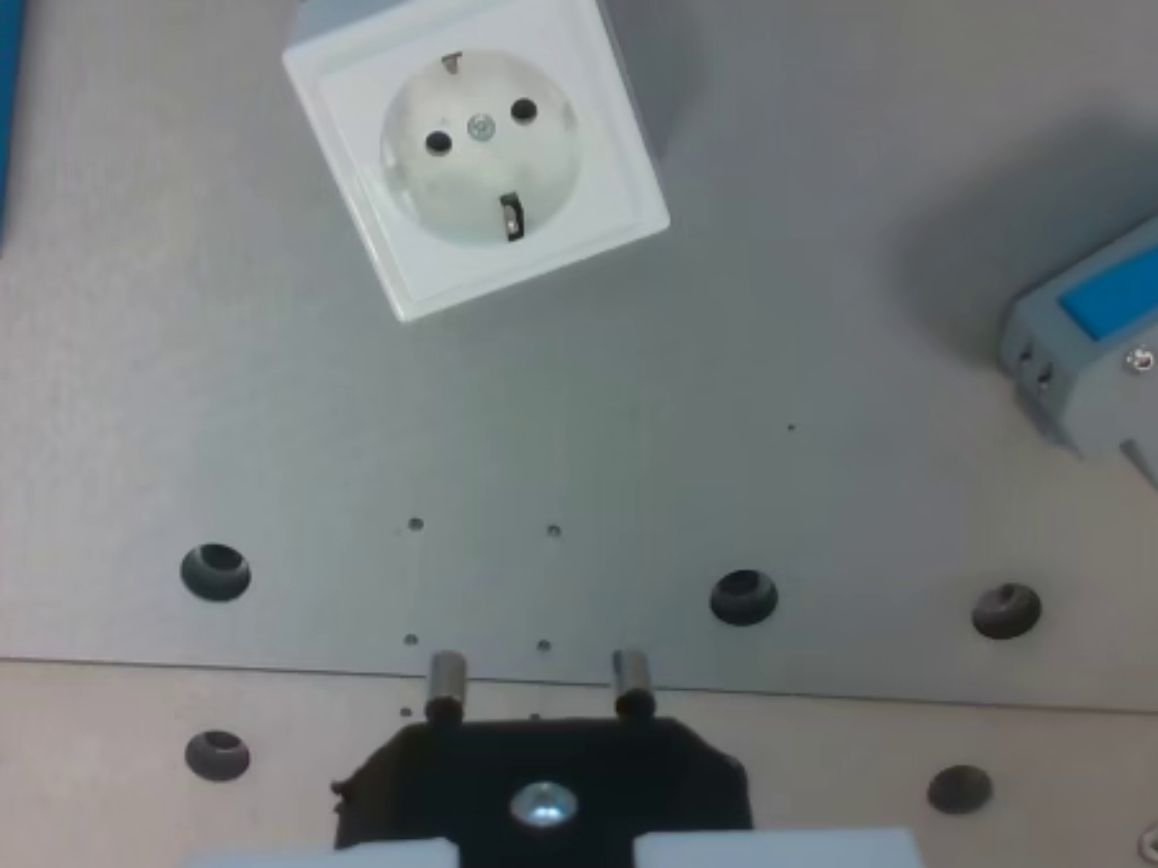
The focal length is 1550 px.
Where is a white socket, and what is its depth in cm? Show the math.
Pixel: (460, 83)
Opposite edges: (333, 166), (620, 62)
Apparent size = √((620 - 333)² + (166 - 62)²) = 305 px
True size ≈ 6.0 cm
Depth = focal length × true size / apparent size = 1550 × 6.0 / 305 = 30.5 cm
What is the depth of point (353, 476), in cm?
39.8
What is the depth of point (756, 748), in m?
0.441
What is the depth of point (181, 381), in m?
0.385
